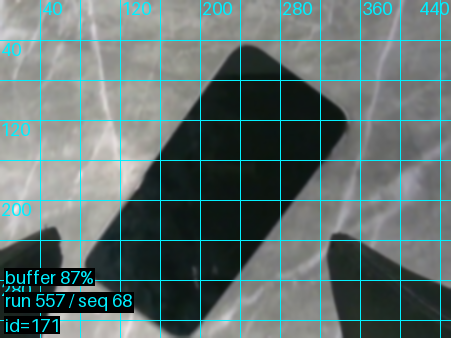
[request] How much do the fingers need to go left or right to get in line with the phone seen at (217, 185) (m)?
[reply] right: 0.010
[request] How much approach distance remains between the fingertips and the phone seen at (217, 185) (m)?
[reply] 0.069
